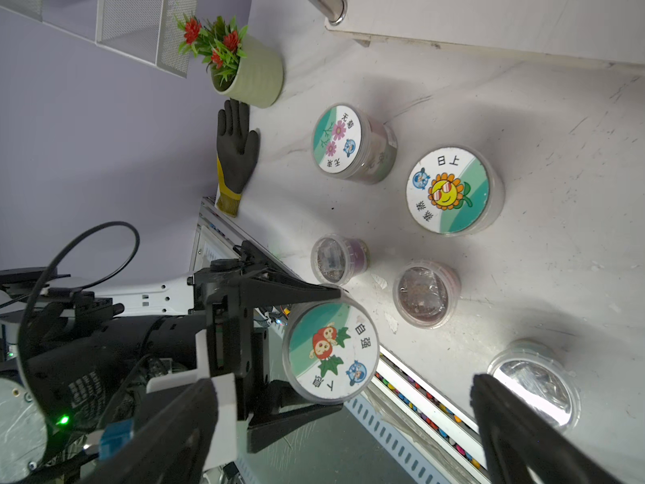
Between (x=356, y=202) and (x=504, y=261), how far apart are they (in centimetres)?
21.3

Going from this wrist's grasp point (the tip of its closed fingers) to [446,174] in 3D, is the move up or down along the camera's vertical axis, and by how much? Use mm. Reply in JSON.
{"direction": "up", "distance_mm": 108}

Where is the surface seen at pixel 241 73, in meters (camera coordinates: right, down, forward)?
(-0.130, -0.254, 0.444)

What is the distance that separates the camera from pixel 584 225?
0.801 feet

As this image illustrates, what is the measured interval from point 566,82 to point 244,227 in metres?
0.57

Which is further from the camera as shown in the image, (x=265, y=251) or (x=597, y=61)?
(x=265, y=251)

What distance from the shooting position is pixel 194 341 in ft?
0.74

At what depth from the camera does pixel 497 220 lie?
293 mm

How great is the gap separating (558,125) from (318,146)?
10.21 inches

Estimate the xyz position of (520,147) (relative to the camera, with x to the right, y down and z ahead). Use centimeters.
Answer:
(21.3, -9.5, 27.4)

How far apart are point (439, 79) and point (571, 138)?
6.21 inches

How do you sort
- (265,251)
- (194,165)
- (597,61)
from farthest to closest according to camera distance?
(194,165) → (265,251) → (597,61)

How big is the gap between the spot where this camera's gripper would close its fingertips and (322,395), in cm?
15.0

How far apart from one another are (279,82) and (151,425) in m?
0.53

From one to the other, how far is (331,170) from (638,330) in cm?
33.3

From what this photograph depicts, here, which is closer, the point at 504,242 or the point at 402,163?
the point at 504,242

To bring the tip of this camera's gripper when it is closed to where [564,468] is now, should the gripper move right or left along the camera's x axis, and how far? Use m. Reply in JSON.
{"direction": "right", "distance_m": 0.044}

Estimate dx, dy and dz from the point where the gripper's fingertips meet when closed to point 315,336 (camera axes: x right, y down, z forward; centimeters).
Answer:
(-1.3, 2.4, 13.2)

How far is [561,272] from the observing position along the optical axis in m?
0.26

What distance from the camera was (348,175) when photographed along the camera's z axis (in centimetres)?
33.2

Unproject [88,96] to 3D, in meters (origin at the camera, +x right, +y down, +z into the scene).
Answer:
(-0.416, -0.244, 0.511)

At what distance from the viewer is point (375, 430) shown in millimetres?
418

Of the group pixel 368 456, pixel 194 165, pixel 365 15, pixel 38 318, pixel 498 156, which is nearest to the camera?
pixel 38 318

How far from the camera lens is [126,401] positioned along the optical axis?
203 millimetres

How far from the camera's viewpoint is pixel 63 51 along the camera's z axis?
0.47 meters

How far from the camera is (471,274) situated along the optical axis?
0.31 m

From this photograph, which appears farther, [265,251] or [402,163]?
[265,251]
